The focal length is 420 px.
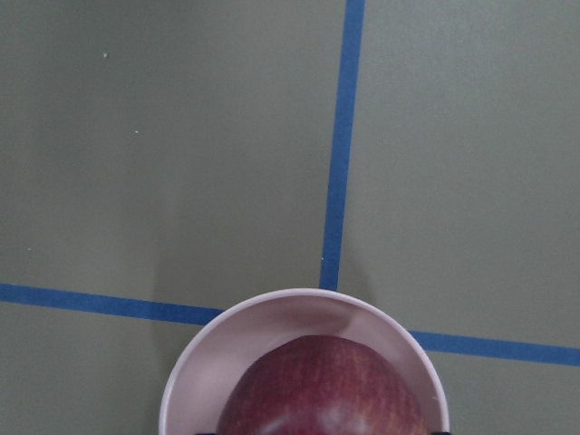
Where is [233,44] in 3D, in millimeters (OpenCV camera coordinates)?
(-30, -92, 222)

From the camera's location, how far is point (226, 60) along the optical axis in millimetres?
222

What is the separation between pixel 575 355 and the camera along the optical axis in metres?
0.224

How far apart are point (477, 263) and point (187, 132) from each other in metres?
0.169

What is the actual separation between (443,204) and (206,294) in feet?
0.447

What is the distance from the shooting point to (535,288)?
224mm

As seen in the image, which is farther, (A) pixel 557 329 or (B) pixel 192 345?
(A) pixel 557 329

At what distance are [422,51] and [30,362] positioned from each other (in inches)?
10.61

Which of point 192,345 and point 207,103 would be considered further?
point 207,103

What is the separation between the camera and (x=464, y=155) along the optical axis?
222 millimetres

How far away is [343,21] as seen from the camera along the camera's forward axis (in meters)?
0.221

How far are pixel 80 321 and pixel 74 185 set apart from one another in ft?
0.242

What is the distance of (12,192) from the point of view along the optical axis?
0.228 metres

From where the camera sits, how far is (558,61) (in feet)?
0.729

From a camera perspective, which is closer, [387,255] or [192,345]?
[192,345]

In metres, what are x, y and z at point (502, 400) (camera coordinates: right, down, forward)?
(0.114, 0.097, 0.225)

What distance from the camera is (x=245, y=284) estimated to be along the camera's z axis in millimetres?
228

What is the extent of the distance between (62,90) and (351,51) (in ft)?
0.513

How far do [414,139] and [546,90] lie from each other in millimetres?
74

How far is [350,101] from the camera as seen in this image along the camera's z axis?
0.730 feet

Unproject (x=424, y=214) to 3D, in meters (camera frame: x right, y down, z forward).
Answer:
(0.071, -0.003, 0.223)
